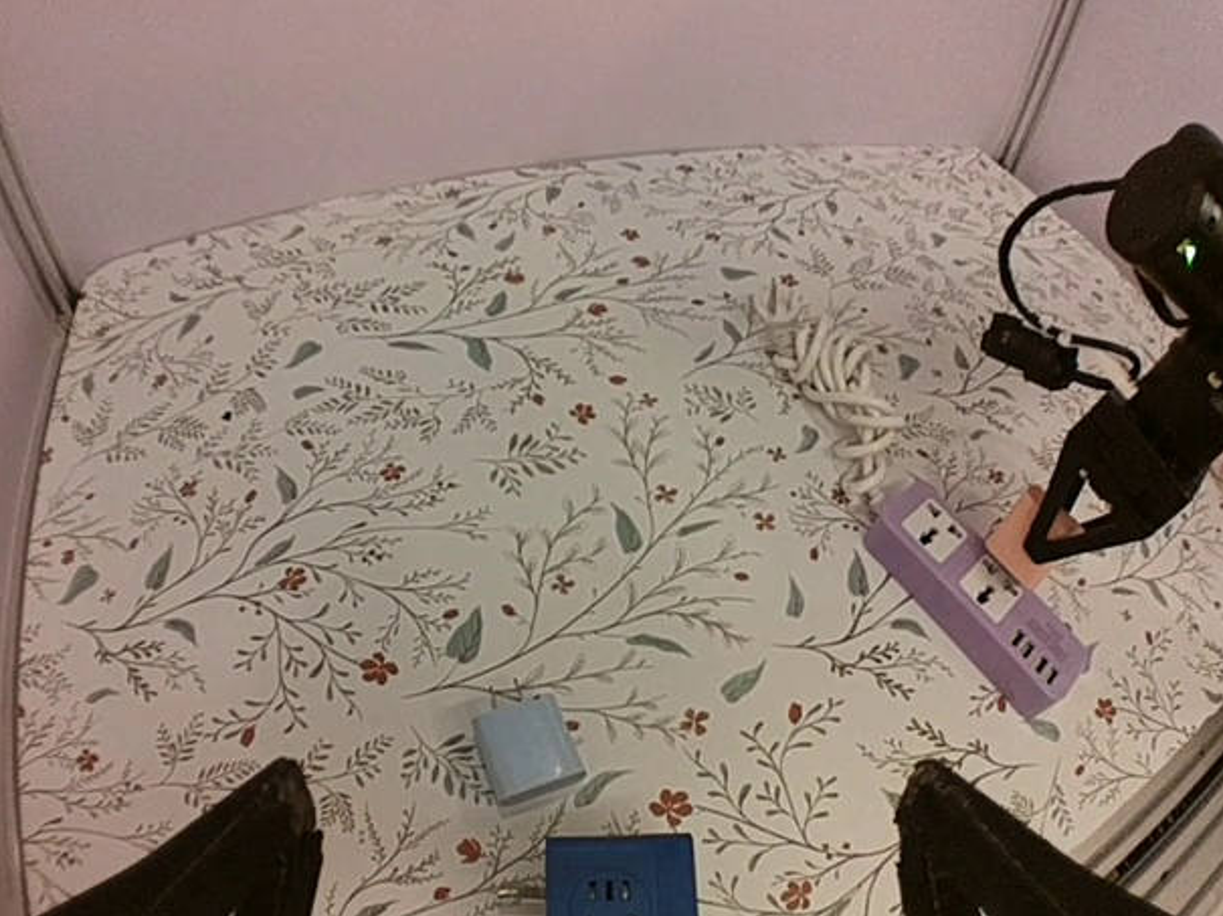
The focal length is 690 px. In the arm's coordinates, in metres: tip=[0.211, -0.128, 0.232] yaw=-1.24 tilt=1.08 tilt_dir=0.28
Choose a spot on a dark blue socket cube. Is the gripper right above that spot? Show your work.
Dark blue socket cube: at (621, 896)
Spot straight below the gripper: (565, 869)
Gap right in the image: about 0.022 m
Gap up in the image: about -0.011 m
Image right, in the arm's axes = (cos(yaw), sin(yaw)) = (cos(-1.24), sin(-1.24)) = (0.325, -0.946)
Image up, in the arm's axes = (-sin(yaw), cos(yaw)) = (0.946, 0.325)
Move = gap right * image right + gap up * image up = 0.022 * (0.325, -0.946) + (-0.011) * (0.946, 0.325) = (-0.003, -0.024) m
New position = tip + move = (0.211, -0.128) + (-0.003, -0.024) = (0.208, -0.152) m
Distance to move = sqrt((-0.003)^2 + (-0.024)^2) = 0.024 m
Lined up (within 0.02 m)? 0.024 >= 0.02, so no
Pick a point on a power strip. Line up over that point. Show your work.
Power strip: at (975, 589)
Spot straight below the gripper: (565, 869)
Gap right in the image: about 0.231 m
Gap up in the image: about 0.139 m
Image right, in the arm's axes = (cos(yaw), sin(yaw)) = (cos(-1.24), sin(-1.24)) = (0.325, -0.946)
Image up, in the arm's axes = (-sin(yaw), cos(yaw)) = (0.946, 0.325)
Move = gap right * image right + gap up * image up = 0.231 * (0.325, -0.946) + 0.139 * (0.946, 0.325) = (0.207, -0.173) m
New position = tip + move = (0.211, -0.128) + (0.207, -0.173) = (0.418, -0.301) m
Distance to move = sqrt(0.207^2 + (-0.173)^2) = 0.270 m
Lined up already (within 0.02 m)? 0.270 >= 0.02, so no
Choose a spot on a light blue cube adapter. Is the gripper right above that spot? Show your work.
Light blue cube adapter: at (524, 749)
Spot straight below the gripper: (565, 869)
Gap right in the image: about -0.018 m
Gap up in the image: about 0.057 m
Image right, in the arm's axes = (cos(yaw), sin(yaw)) = (cos(-1.24), sin(-1.24)) = (0.325, -0.946)
Image up, in the arm's axes = (-sin(yaw), cos(yaw)) = (0.946, 0.325)
Move = gap right * image right + gap up * image up = -0.018 * (0.325, -0.946) + 0.057 * (0.946, 0.325) = (0.048, 0.036) m
New position = tip + move = (0.211, -0.128) + (0.048, 0.036) = (0.259, -0.092) m
Distance to move = sqrt(0.048^2 + 0.036^2) = 0.060 m
Lined up (within 0.02 m)? 0.060 >= 0.02, so no
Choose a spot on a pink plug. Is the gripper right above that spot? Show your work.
Pink plug: at (1015, 530)
Spot straight below the gripper: (565, 869)
Gap right in the image: about 0.244 m
Gap up in the image: about 0.157 m
Image right, in the arm's axes = (cos(yaw), sin(yaw)) = (cos(-1.24), sin(-1.24)) = (0.325, -0.946)
Image up, in the arm's axes = (-sin(yaw), cos(yaw)) = (0.946, 0.325)
Move = gap right * image right + gap up * image up = 0.244 * (0.325, -0.946) + 0.157 * (0.946, 0.325) = (0.228, -0.180) m
New position = tip + move = (0.211, -0.128) + (0.228, -0.180) = (0.439, -0.308) m
Distance to move = sqrt(0.228^2 + (-0.180)^2) = 0.290 m
Lined up (within 0.02 m)? 0.290 >= 0.02, so no
